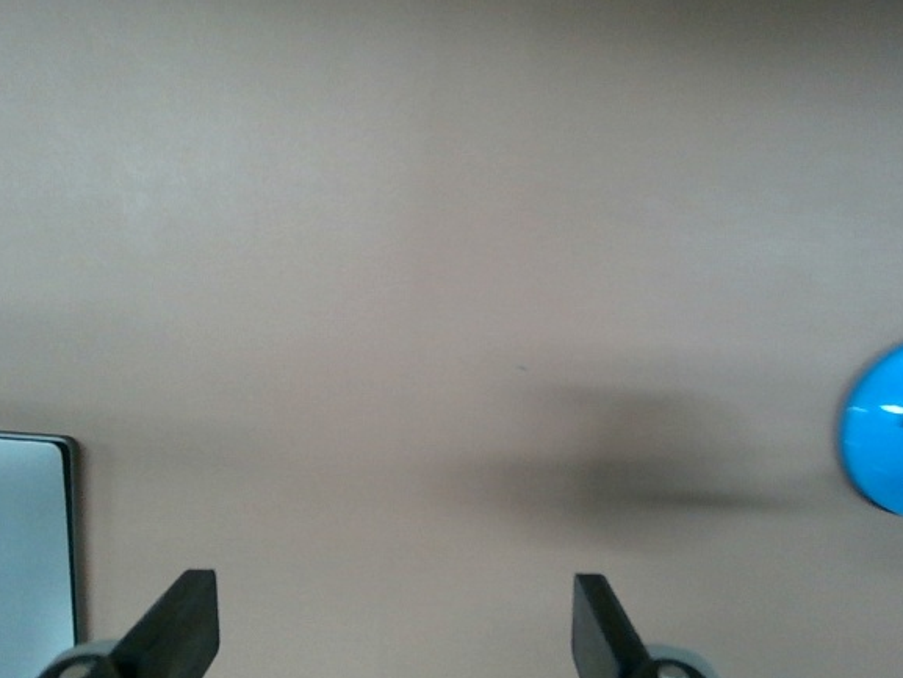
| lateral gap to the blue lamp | 34.0 cm right. |
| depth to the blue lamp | 43.5 cm. |
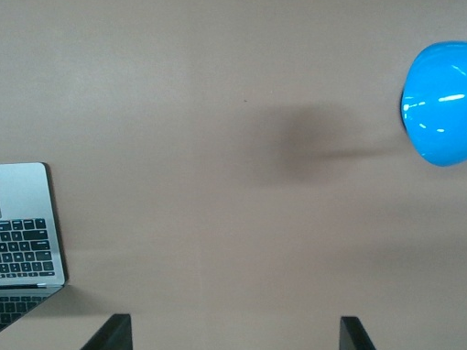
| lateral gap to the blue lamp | 18.4 cm right. |
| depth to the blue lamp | 29.5 cm. |
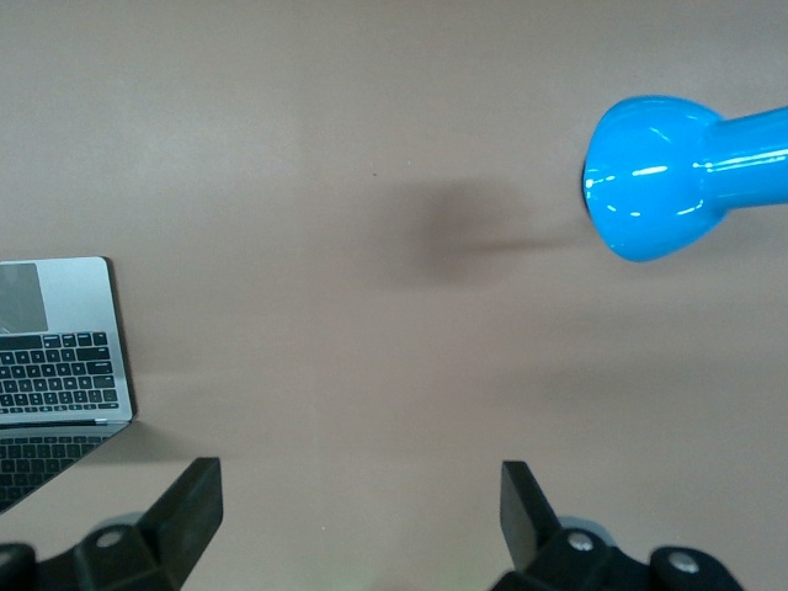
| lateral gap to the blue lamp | 18.4 cm right. |
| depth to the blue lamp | 29.8 cm. |
